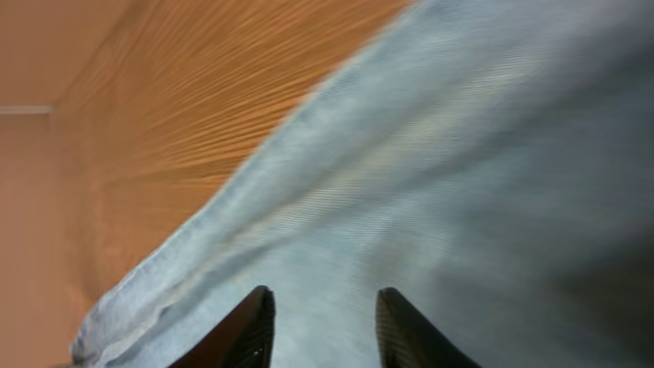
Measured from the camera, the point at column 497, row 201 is 109 millimeters away.
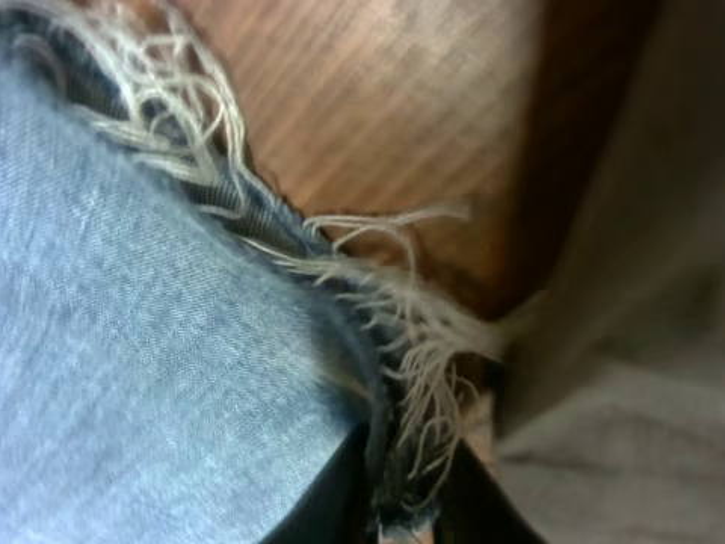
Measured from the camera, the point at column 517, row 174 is 66 millimeters away.
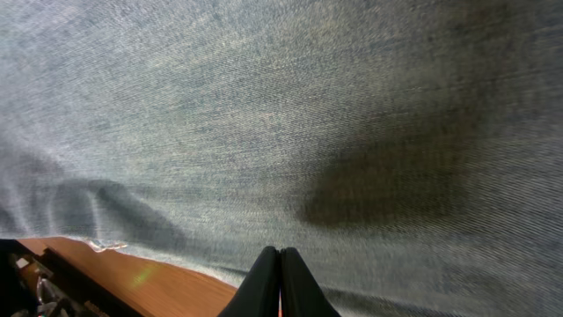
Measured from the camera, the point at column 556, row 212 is 84 millimeters away.
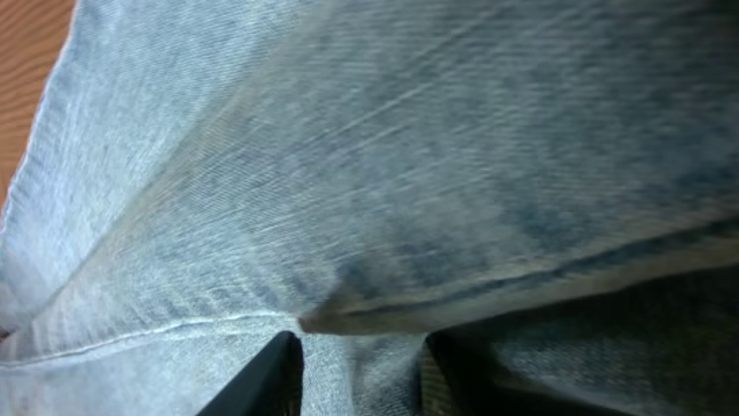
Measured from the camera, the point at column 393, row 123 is 85 millimeters away.
